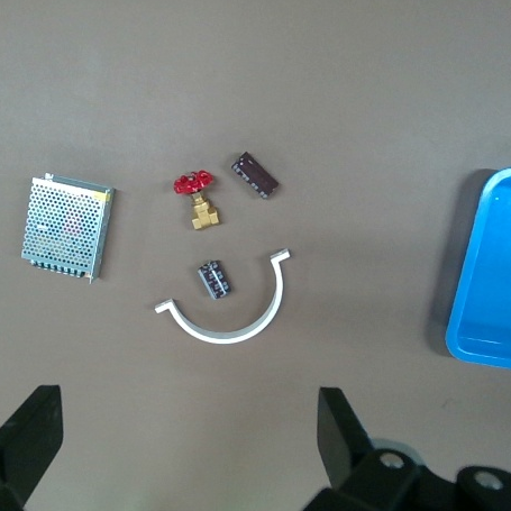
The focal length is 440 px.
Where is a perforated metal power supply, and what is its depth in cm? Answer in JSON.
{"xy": [70, 210], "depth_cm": 57.1}
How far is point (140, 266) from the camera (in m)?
0.614
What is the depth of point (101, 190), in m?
0.571
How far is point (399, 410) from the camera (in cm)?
63.4
